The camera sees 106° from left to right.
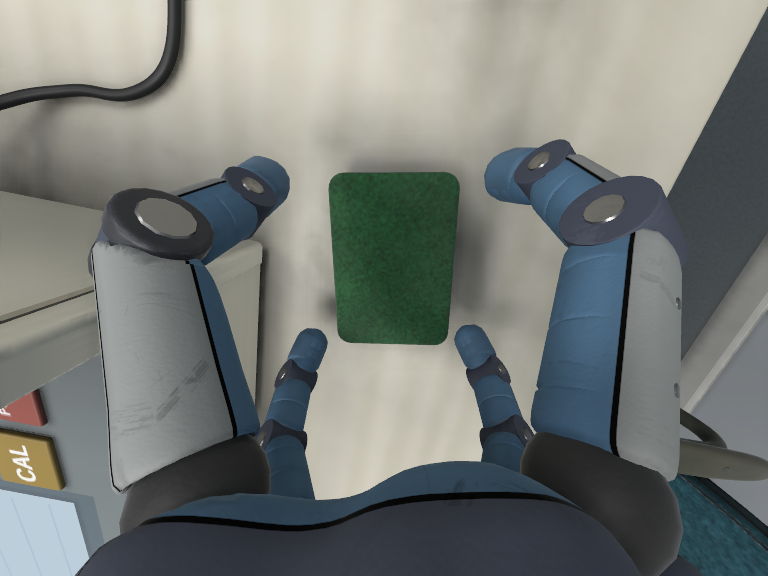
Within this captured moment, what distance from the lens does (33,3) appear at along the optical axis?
15.0cm

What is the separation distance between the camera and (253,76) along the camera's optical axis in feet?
0.51

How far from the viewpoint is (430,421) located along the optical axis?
0.746 ft

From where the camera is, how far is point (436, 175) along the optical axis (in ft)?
0.45

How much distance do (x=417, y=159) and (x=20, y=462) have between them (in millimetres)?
241

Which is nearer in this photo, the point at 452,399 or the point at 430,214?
the point at 430,214

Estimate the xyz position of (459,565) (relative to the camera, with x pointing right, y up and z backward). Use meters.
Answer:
(0.006, -0.022, -0.023)

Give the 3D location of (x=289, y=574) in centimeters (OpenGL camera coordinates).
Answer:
(-1.0, -3.0, -3.0)

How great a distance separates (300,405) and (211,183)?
10.3 centimetres

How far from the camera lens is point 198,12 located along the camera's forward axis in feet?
0.48

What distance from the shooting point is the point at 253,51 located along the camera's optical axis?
0.15m

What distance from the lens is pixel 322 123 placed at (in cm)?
16.1

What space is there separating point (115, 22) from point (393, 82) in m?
0.15

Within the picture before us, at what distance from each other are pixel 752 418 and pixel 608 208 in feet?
4.17

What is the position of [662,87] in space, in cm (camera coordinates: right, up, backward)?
(14.2, 10.2, -14.6)

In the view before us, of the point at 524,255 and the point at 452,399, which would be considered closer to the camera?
the point at 524,255

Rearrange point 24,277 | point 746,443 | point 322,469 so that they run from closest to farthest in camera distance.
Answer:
point 24,277 < point 322,469 < point 746,443

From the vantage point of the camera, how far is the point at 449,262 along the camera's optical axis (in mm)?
151

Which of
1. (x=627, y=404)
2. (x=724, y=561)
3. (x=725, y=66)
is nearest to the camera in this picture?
(x=627, y=404)

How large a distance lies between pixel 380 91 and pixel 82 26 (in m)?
0.16

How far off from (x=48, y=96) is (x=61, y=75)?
14mm

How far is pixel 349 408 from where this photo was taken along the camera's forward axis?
0.747 feet

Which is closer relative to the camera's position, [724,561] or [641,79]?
[641,79]
